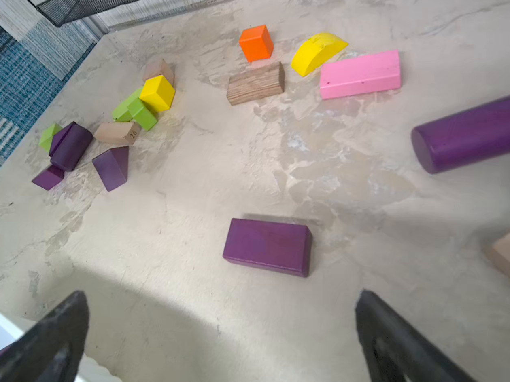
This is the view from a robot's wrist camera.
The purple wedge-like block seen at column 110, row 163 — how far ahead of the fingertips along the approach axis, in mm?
220 millimetres
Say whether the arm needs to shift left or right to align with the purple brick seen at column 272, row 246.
right
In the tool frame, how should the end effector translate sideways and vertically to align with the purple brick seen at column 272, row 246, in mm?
right by 33 millimetres / down by 47 millimetres
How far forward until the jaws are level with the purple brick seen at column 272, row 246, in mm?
80 millimetres
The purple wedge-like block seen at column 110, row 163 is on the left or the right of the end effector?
left
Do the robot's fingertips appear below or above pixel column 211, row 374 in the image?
above
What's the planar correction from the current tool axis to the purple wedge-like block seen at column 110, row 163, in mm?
left by 135 millimetres / down by 63 millimetres
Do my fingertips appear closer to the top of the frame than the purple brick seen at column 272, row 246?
no
